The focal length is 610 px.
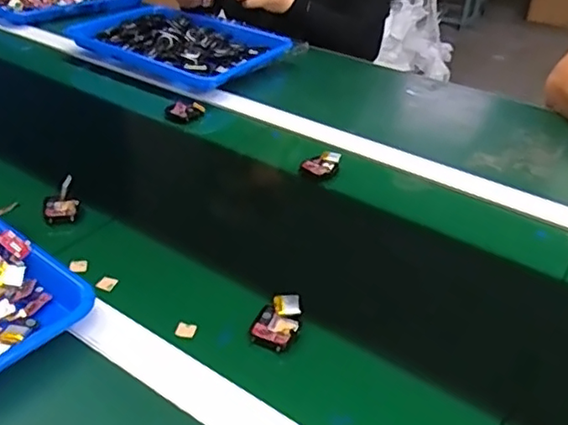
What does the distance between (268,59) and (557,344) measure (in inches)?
26.39

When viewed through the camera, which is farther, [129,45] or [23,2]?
[23,2]

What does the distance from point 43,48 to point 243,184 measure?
1.568 feet

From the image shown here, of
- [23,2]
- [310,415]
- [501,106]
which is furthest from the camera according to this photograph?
[23,2]

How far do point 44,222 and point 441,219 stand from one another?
0.446 m

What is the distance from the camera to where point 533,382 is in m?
1.072

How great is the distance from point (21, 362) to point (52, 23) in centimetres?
81.7

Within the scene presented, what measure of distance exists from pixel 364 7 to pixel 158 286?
71.8 centimetres

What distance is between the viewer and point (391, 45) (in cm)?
159.7

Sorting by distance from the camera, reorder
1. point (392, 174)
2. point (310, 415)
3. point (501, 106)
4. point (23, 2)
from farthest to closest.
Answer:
point (23, 2) → point (501, 106) → point (392, 174) → point (310, 415)

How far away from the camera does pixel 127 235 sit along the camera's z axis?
62.8cm

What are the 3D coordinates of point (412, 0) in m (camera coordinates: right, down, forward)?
(0.353, -0.587, 1.690)

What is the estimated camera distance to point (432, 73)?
1878 millimetres

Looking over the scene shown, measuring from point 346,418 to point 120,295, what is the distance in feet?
0.842

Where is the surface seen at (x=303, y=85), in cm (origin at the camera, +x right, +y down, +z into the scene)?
(3.0, -20.0, 95.6)

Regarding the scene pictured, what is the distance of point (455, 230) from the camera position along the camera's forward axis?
728 mm

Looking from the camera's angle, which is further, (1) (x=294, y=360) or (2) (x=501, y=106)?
(2) (x=501, y=106)

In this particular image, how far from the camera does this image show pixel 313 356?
20.04 inches

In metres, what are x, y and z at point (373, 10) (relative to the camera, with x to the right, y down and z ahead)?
(0.165, -0.373, 1.123)

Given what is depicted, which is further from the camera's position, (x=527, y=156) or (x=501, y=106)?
(x=501, y=106)

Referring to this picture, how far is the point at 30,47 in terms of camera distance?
1072 mm

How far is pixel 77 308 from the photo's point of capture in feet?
1.565

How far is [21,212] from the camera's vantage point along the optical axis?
1.926ft
